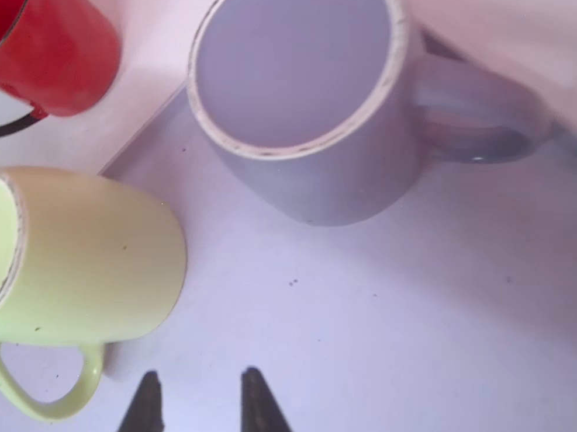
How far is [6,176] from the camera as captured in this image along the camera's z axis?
5.18 inches

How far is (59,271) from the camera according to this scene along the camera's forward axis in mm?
140

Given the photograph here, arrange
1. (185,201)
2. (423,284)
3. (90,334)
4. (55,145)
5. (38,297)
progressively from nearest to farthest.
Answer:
(38,297) → (90,334) → (423,284) → (185,201) → (55,145)

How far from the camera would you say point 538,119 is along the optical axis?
0.147m

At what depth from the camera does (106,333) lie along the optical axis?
0.181m

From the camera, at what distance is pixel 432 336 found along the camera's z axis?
0.616ft

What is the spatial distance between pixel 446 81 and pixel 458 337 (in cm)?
10.2

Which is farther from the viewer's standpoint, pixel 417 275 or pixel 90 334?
pixel 417 275

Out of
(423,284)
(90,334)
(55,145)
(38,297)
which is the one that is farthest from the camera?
(55,145)

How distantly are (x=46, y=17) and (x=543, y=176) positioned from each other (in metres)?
0.255

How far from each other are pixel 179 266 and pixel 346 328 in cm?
8.9

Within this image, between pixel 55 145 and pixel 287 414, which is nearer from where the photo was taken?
pixel 287 414

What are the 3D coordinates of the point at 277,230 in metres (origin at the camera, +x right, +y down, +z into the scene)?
(-0.008, 0.007, 0.211)

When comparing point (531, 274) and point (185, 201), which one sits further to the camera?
point (185, 201)

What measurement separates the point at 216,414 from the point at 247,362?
29 millimetres

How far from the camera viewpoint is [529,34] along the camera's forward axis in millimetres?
200

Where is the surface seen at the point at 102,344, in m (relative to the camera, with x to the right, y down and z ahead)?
(-0.102, 0.066, 0.205)

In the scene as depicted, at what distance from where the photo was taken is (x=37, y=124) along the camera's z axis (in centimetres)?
27.5

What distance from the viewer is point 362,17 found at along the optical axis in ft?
0.413

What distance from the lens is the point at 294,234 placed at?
20.8 cm

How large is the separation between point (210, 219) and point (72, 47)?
5.38 inches

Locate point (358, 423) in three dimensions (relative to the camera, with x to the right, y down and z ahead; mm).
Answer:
(26, 81, 189)
